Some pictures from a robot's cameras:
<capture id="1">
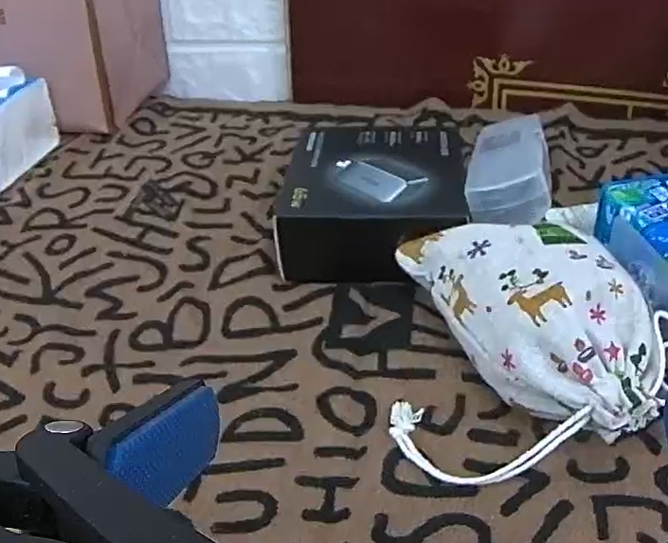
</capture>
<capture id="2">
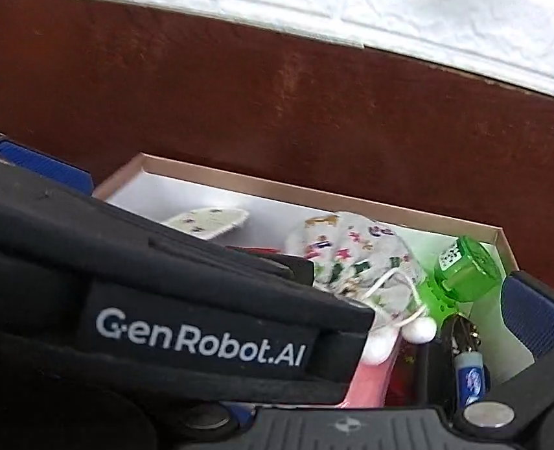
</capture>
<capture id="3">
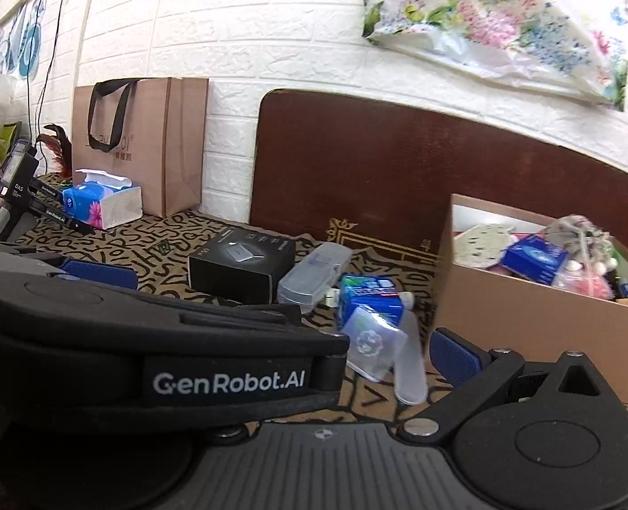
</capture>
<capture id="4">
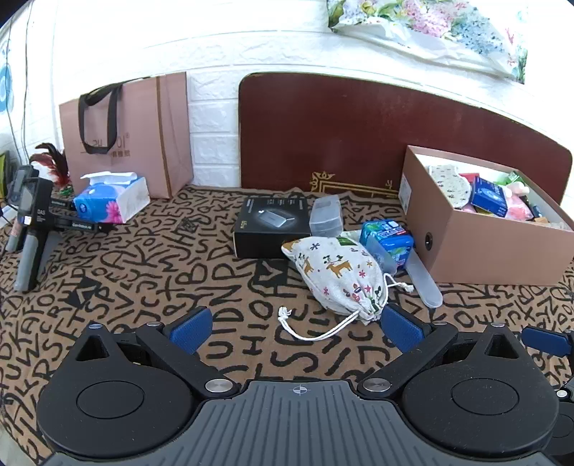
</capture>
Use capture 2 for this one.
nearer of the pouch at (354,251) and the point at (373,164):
the pouch at (354,251)
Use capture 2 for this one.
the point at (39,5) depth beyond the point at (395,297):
12.1 cm
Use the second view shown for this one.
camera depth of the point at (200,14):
34.9 cm
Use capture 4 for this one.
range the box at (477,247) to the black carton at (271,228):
27.7 cm
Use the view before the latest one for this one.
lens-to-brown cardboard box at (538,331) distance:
23.8 cm
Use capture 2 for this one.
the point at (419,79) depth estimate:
33.2 cm
